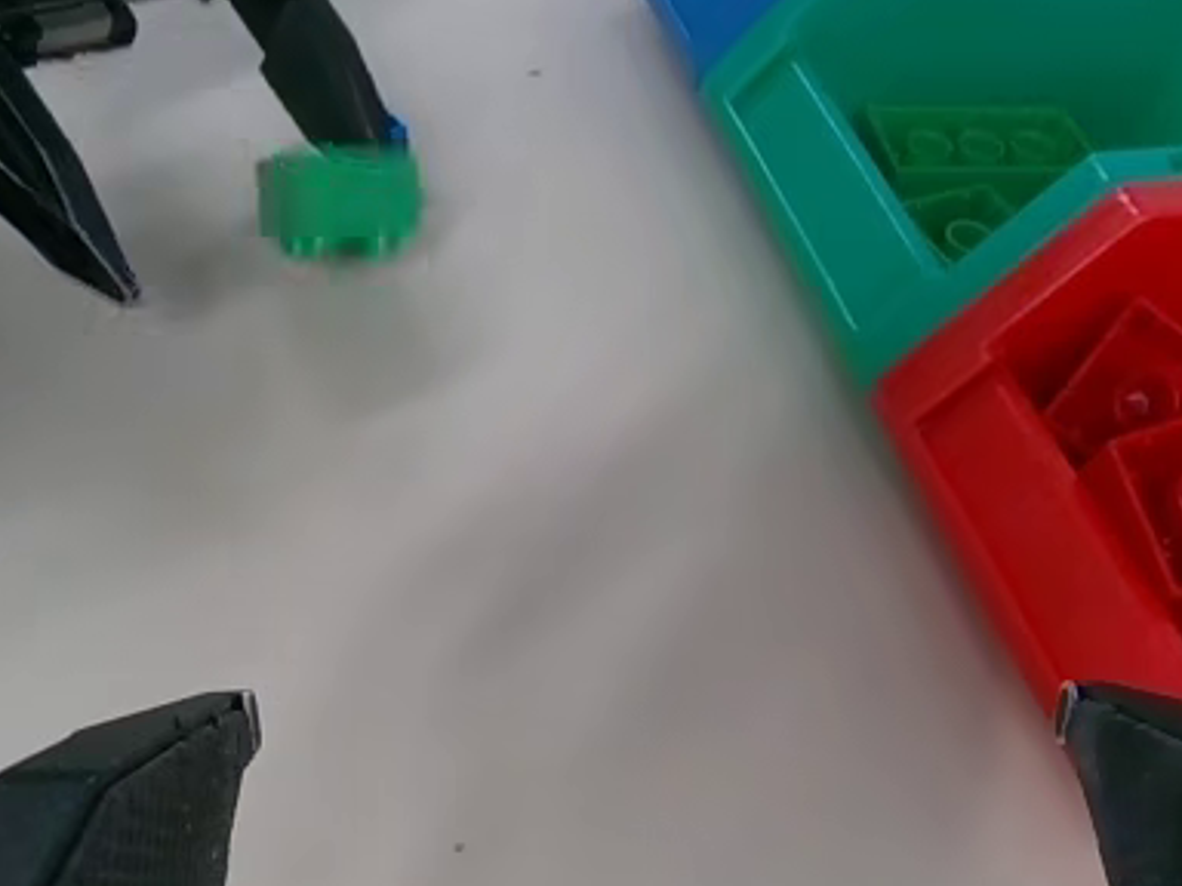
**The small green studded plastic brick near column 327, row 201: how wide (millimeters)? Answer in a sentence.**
For the small green studded plastic brick near column 327, row 201, the width is 24 millimeters.

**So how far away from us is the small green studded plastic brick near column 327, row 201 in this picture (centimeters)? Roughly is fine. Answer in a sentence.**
From the viewpoint of this photo, the small green studded plastic brick near column 327, row 201 is 30 centimeters away.

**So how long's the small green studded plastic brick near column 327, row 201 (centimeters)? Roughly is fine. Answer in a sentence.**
The length of the small green studded plastic brick near column 327, row 201 is about 4 centimeters.

